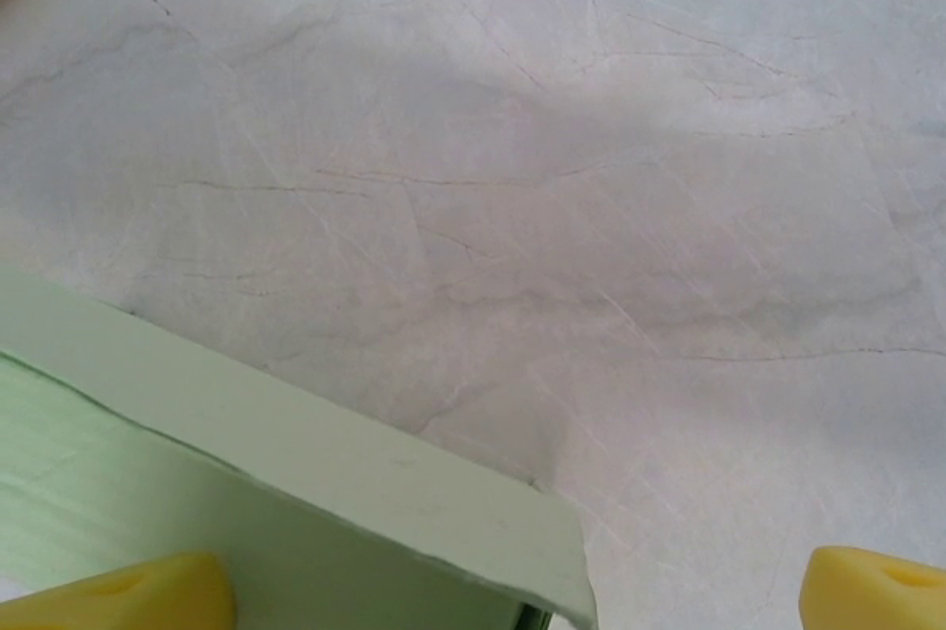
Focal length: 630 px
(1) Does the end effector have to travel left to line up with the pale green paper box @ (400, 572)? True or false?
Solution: true
